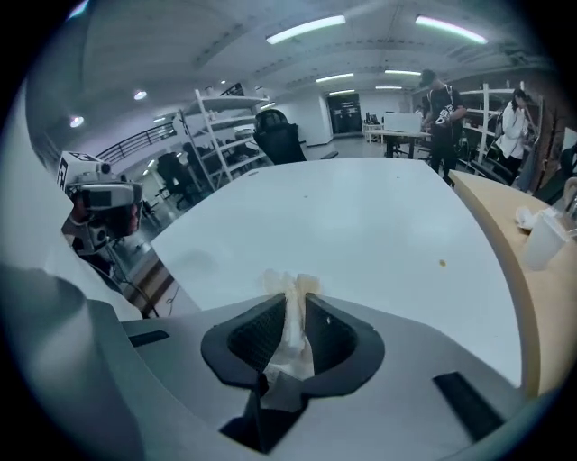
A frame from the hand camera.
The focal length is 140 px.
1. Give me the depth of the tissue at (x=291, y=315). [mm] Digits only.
104
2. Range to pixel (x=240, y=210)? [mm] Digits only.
329
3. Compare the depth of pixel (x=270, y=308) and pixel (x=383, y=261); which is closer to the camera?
pixel (x=270, y=308)
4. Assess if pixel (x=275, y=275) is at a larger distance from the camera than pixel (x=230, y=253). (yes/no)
no
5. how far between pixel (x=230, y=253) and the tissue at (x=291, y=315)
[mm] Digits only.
151
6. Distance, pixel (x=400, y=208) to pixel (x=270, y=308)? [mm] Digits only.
240
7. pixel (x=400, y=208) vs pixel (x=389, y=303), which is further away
pixel (x=400, y=208)
